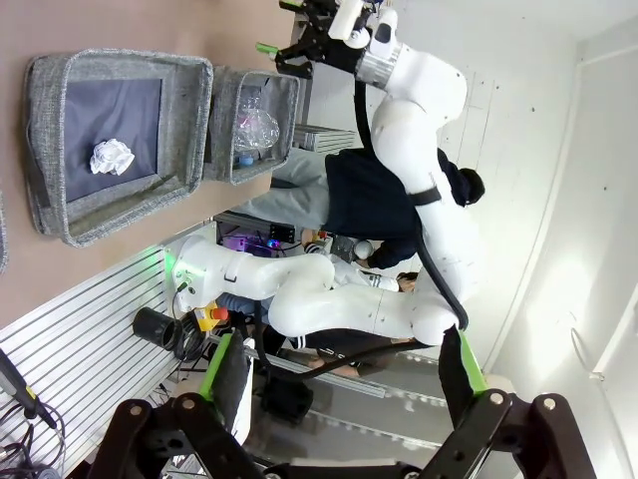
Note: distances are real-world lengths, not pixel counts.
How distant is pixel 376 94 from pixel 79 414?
325.9cm

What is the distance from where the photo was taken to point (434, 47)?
9.663ft

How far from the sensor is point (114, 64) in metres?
0.38

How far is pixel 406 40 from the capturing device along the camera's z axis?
2987mm

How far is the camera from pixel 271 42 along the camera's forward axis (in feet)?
2.59

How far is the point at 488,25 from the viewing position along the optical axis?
107.02 inches

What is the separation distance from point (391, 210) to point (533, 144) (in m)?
2.46

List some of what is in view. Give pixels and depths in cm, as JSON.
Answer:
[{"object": "crumpled white paper wad", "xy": [113, 156], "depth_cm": 42.0}]

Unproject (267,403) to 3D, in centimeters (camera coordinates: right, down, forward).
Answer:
(-46.8, 132.7, 280.6)

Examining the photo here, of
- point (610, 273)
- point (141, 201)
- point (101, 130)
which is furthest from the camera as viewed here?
point (610, 273)

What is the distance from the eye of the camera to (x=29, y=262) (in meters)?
0.34

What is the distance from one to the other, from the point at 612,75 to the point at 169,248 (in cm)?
325.9

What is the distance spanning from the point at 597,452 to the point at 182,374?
2.20 metres

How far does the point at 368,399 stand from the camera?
11.488 ft

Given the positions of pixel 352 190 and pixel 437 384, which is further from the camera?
pixel 437 384

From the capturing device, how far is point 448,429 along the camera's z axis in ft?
10.50

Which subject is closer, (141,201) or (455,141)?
(141,201)

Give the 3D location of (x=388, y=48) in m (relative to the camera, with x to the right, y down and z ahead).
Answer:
(0.096, -0.290, 0.475)
